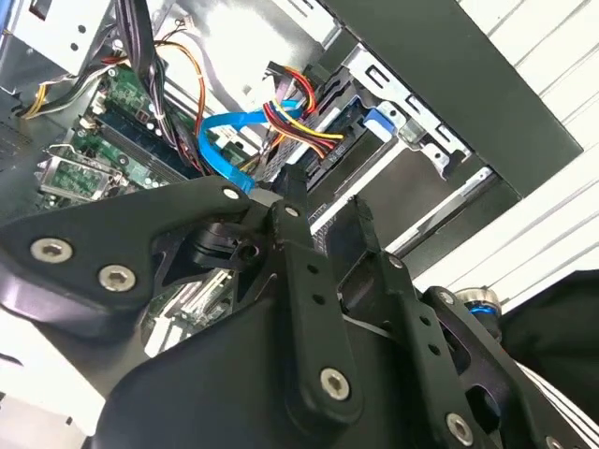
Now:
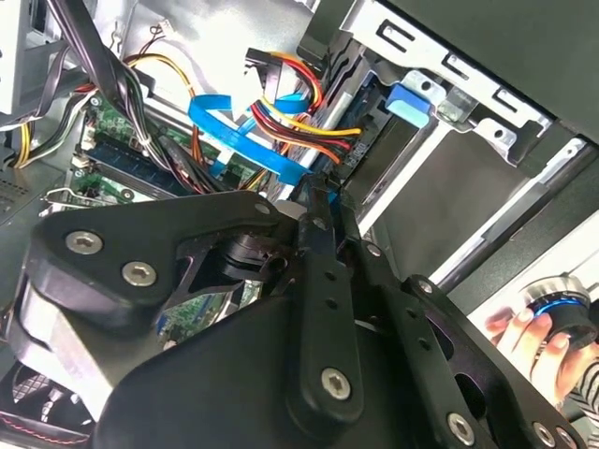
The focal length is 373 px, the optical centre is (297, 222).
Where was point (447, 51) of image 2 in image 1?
[409, 93]
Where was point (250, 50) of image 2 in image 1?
[271, 62]
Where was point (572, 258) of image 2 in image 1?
[492, 275]
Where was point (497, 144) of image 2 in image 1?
[436, 163]
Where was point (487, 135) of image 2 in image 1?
[430, 155]
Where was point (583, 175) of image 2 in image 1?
[488, 193]
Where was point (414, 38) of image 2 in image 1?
[389, 81]
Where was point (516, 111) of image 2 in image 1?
[449, 142]
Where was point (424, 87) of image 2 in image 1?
[391, 114]
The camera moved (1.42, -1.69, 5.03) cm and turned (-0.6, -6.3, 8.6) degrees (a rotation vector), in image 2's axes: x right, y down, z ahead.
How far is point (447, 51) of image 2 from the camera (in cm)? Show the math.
In image 1: (409, 93)
Lens distortion: small
Corrected for the turn = (409, 93) rotated by (0.6, 6.3, -8.6) degrees = (434, 65)
Shift in y = 65 − 51 = 14 px
Pixels from centre = 65 − 222 = -157 px
Depth = (focal length × move down − pixels from centre × move ahead) / shift = (373 × (-1.69) − (-157) × 5.03) / 14 = (-630.37 − (-789.71)) / 14 = 159.34 / 14 = 11.4 cm
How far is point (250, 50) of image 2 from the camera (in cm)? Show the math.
In image 1: (271, 62)
Lens distortion: small
Corrected for the turn = (271, 62) rotated by (0.6, 6.3, -8.6) degrees = (288, 61)
Shift in x = 288 − 250 = 38 px
Pixels from centre = 288 − 297 = -9 px
Depth = (focal length × move right − pixels from centre × move ahead) / shift = (373 × 1.42 − (-9) × 5.03) / 38 = (529.66 − (-45.27)) / 38 = 574.93 / 38 = 15.1 cm
